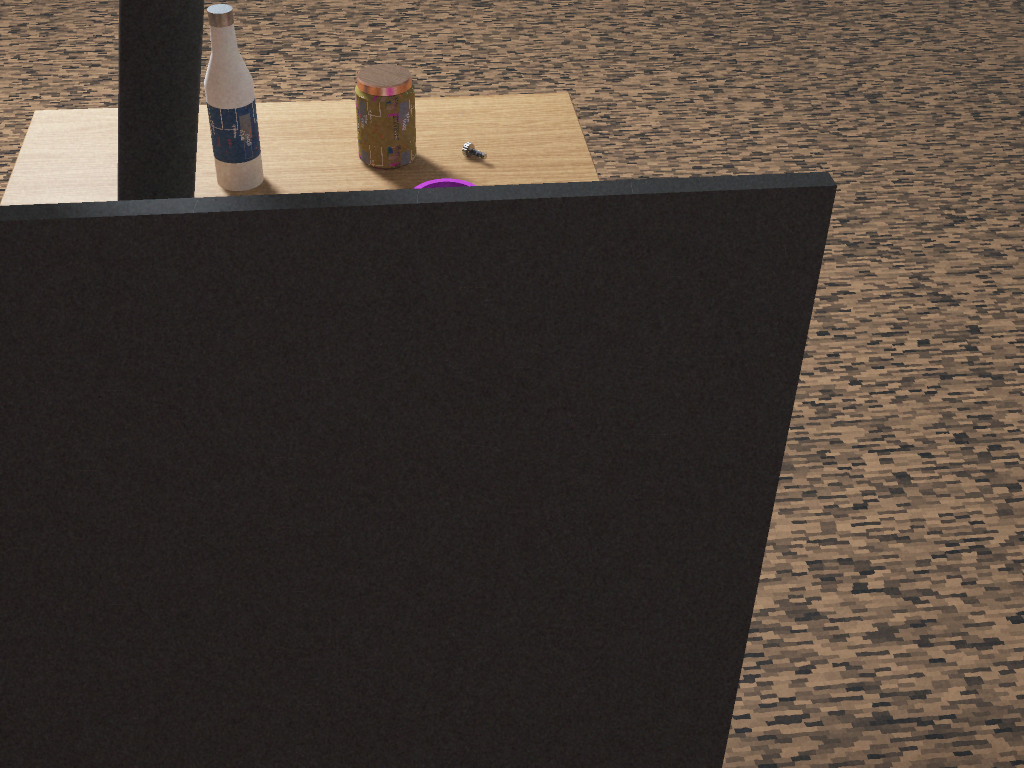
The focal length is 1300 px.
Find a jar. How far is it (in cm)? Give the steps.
Position in the image: (385, 116)
Endpoints: (384, 64), (387, 169)
Apparent size = sqrt((387 - 384)^2 + (169 - 64)^2) = 105 px
Real size: about 13.5 cm
Depth = focal length * real size / apparent size = 1300 * 13.5 / 105 = 167.1 cm
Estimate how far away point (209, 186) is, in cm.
168.1
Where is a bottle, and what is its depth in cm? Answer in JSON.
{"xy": [231, 107], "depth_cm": 160.2}
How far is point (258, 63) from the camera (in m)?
4.018
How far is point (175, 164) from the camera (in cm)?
115.0
